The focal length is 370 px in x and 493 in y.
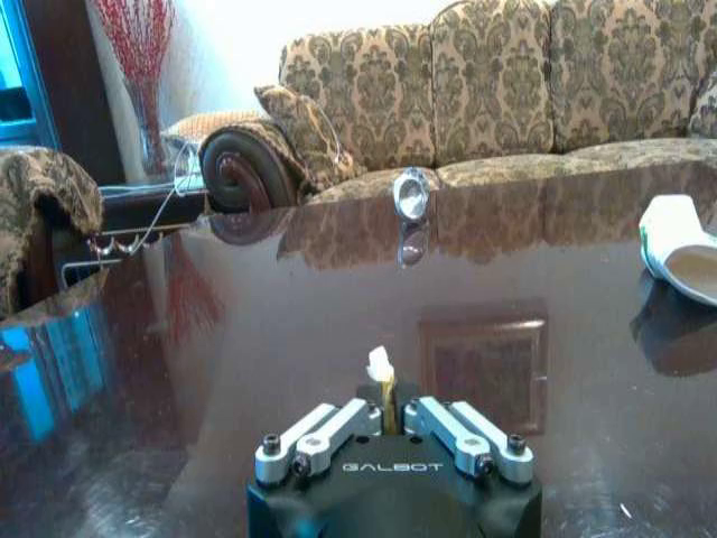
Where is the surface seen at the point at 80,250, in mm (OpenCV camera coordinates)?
(-746, -46, 950)

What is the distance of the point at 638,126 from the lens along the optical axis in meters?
1.539

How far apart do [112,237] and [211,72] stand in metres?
0.983

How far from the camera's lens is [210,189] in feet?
4.200

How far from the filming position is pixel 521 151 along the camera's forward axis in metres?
1.623

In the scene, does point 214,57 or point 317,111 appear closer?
point 317,111

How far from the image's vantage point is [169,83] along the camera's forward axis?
82.63 inches

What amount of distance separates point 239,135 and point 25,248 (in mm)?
627

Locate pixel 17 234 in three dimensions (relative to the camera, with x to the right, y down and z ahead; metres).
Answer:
(-0.761, -0.064, 0.794)

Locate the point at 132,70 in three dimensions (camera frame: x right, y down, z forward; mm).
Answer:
(-1212, -806, 1900)

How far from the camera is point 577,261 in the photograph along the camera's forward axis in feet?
1.215

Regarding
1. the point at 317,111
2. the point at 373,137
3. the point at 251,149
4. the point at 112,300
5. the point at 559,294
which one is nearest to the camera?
the point at 559,294

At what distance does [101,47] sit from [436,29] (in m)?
1.909

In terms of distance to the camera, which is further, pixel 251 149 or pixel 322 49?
pixel 322 49

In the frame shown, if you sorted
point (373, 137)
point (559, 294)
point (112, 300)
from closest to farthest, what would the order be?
point (559, 294), point (112, 300), point (373, 137)

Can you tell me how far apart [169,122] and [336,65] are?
1.112 metres

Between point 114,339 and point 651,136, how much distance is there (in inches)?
77.34

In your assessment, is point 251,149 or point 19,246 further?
point 251,149

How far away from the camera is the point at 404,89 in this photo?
5.514 ft

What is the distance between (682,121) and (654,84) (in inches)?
6.61

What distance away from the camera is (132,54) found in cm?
189.3

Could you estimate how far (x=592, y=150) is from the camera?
58.21 inches

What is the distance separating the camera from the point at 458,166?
146.7 cm
